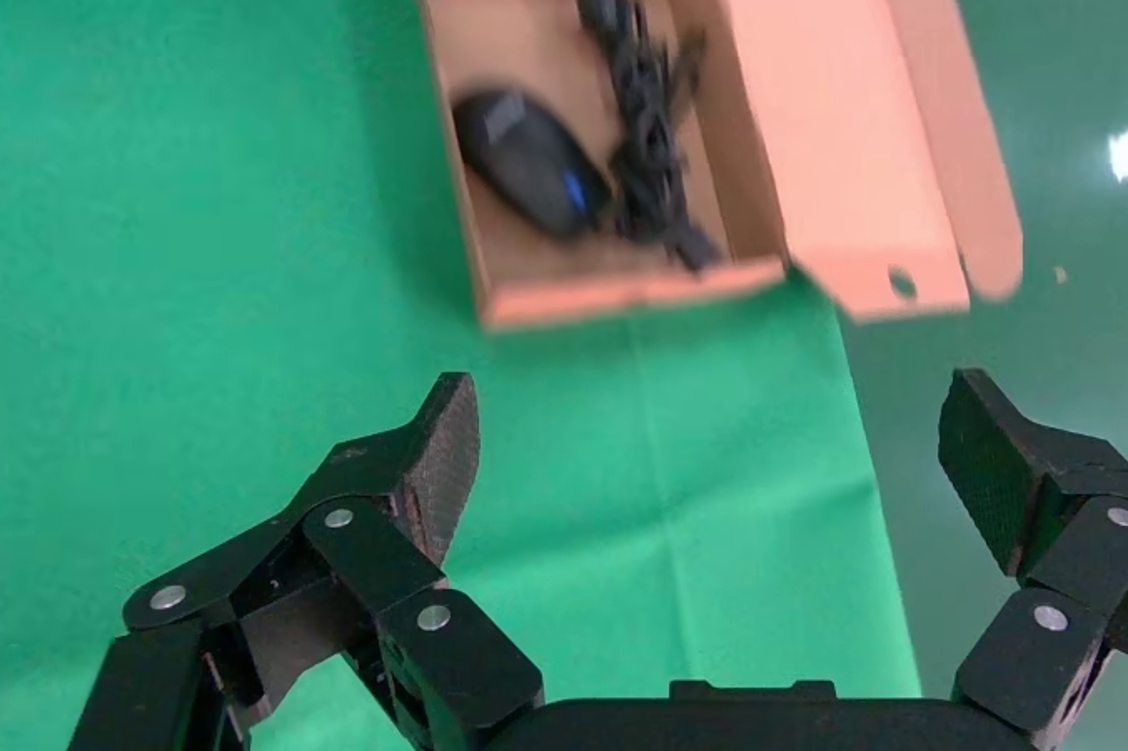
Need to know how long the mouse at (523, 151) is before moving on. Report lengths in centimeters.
10.3 cm
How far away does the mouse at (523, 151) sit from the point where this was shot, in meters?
0.415 m
